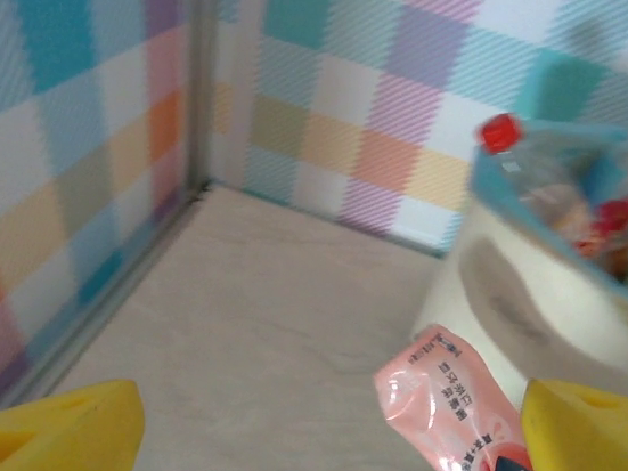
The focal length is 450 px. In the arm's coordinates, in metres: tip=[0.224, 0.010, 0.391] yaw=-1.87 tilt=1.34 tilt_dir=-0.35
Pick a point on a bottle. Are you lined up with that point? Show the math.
Bottle: at (449, 415)
Going straight down, the gripper lands: below the picture
Offset right in the picture ≈ 0.102 m
Offset up in the picture ≈ 0.082 m
Picture right, in the arm's axes = (cos(yaw), sin(yaw)) = (cos(-1.87), sin(-1.87)) = (-0.295, -0.956)
Picture up, in the arm's axes = (-sin(yaw), cos(yaw)) = (0.956, -0.295)
Move = offset right × picture right + offset up × picture up = 0.102 × (-0.295, -0.956) + 0.082 × (0.956, -0.295) = (0.048, -0.122) m
Goal = tip + move = (0.224, 0.010) + (0.048, -0.122) = (0.272, -0.112) m
Distance to move = √(0.048² + (-0.122)²) = 0.131 m
Lined up (within 0.02 m)? 0.131 ≥ 0.02, so no
